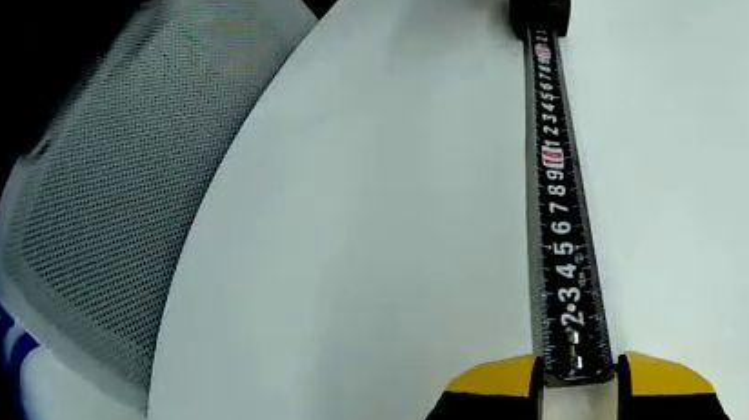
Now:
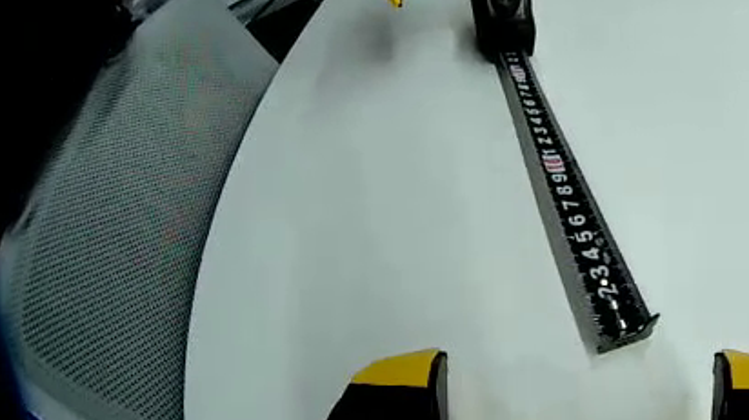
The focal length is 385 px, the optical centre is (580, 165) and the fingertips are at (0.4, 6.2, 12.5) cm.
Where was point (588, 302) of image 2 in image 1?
[545, 328]
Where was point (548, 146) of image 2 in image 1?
[552, 137]
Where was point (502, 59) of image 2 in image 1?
[529, 35]
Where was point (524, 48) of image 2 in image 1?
[556, 27]
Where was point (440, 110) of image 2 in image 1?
[457, 86]
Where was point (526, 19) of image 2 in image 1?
out of view
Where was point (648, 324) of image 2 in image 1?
[608, 370]
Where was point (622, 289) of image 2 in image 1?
[589, 321]
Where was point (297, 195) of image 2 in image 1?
[300, 156]
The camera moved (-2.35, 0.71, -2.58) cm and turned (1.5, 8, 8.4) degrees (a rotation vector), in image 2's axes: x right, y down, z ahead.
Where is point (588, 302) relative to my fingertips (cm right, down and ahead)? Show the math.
In image 1: (545, 328)
Lens distortion: small
Corrected for the turn = (545, 328) rotated by (-1.5, -8, -8.4) degrees = (515, 351)
Disparity in x = 515 - 588 = -73 px
Pixels from centre = 515 - 580 = -65 px
Depth = (focal length * move right - pixels from centre * move ahead) / disparity = (385 * (-2.35) - (-65) * (-2.58)) / (-73) = (-904.75 - 167.7) / (-73) = -1072.45 / (-73) = 14.7 cm
Right of the camera: about 0.3 cm
Down from the camera: about 5.5 cm
Offset = (right, down, depth) - fingertips = (0.3, 5.5, 14.7) - (0.4, 6.2, 12.5) = (-0.1, -0.7, 2.2) cm
Between the fingers? no
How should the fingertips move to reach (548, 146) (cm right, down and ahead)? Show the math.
In image 1: (552, 137)
Lens distortion: small
Corrected for the turn = (552, 137) rotated by (-1.5, -8, -8.4) degrees = (494, 155)
Disparity in x = 494 - 548 = -54 px
Pixels from centre = 494 - 580 = -86 px
Depth = (focal length * move right - pixels from centre * move ahead) / disparity = (385 * (-2.35) - (-86) * (-2.58)) / (-54) = (-904.75 - 221.88) / (-54) = -1126.63 / (-54) = 20.9 cm
Right of the camera = (x - centre x) * depth / focal length = (548 - 580) * 20.9 / 385 = -1.7 cm
Down from the camera = (y - centre y) * depth / focal length = (146 - 165) * 20.9 / 385 = -1.0 cm
Offset = (right, down, depth) - fingertips = (-1.7, -1.0, 20.9) - (0.4, 6.2, 12.5) = (-2.1, -7.2, 8.4) cm
Between the fingers? no
